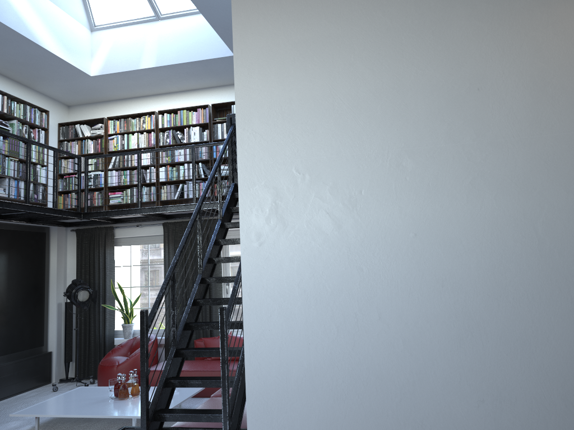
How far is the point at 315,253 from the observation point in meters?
2.68

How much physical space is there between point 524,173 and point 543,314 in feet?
2.28

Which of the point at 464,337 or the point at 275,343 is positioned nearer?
the point at 464,337

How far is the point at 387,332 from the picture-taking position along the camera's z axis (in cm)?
255

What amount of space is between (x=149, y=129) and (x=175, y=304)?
470 centimetres

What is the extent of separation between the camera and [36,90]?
7804mm

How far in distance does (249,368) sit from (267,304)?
13.9 inches

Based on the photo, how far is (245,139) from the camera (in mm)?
2855

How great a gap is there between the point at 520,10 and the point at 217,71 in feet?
17.7

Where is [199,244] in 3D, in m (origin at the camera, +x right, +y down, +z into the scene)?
(-0.77, 0.44, 4.38)

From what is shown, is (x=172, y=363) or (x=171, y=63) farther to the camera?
(x=171, y=63)

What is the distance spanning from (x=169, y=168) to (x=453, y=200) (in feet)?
19.2

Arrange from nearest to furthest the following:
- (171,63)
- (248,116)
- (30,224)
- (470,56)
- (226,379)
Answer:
(470,56), (248,116), (226,379), (171,63), (30,224)

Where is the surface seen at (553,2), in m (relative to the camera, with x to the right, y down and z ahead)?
(1.38, -1.00, 2.58)

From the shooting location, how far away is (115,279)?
7932mm

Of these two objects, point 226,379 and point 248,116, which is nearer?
point 248,116

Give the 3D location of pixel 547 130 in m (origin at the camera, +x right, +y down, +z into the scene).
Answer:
(1.31, -0.32, 2.50)

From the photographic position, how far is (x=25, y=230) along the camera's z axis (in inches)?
295

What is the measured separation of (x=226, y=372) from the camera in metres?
3.15

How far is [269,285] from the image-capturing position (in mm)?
2713

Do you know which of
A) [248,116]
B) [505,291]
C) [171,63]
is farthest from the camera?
[171,63]

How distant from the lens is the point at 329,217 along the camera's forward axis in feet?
8.82

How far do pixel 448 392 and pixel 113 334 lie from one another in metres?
6.50
